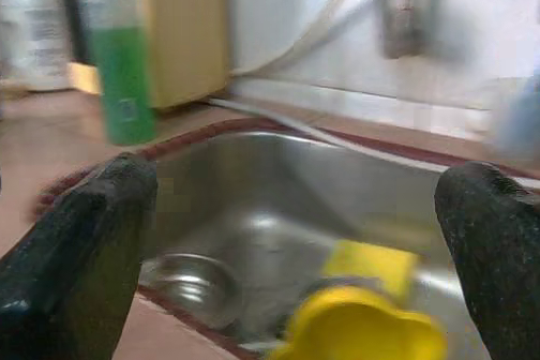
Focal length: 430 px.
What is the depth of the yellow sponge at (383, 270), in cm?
48.8
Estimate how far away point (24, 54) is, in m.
0.74
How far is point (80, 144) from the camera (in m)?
0.52
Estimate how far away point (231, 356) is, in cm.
22.4
